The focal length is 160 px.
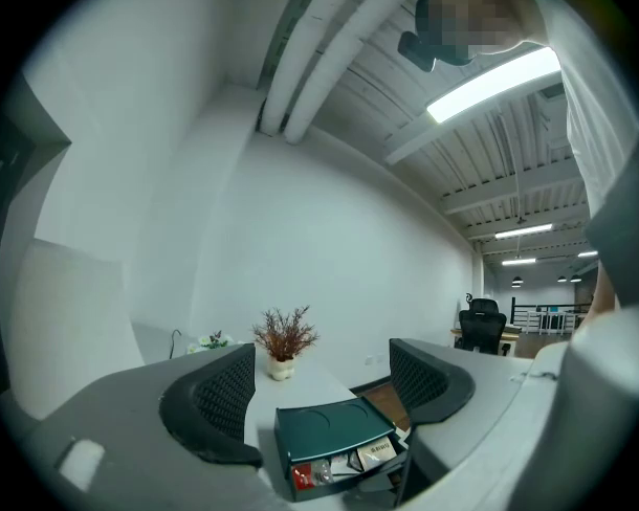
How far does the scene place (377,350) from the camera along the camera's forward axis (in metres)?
1.434

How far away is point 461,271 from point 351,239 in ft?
9.836

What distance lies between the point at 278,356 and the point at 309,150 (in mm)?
1596

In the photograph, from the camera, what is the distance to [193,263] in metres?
0.690

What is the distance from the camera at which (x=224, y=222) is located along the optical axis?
98.3 cm

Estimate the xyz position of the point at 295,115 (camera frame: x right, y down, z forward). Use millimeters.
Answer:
(-183, -1089, 988)

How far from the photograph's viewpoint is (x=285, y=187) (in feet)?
3.940

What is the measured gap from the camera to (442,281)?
7.114ft

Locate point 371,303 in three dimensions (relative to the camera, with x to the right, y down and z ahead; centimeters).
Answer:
(50.4, 46.3, 145.0)

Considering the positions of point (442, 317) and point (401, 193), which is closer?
point (401, 193)

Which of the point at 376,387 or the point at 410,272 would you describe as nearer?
the point at 376,387

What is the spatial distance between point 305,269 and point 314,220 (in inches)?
16.28

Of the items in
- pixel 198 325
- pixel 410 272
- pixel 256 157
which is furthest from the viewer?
pixel 410 272

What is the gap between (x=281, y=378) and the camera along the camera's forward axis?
0.475 m

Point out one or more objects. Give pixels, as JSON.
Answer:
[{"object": "packets", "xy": [344, 462]}, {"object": "box", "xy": [326, 427]}]

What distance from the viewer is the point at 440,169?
67.83 inches

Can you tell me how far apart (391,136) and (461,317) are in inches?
84.05

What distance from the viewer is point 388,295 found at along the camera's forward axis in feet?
5.119
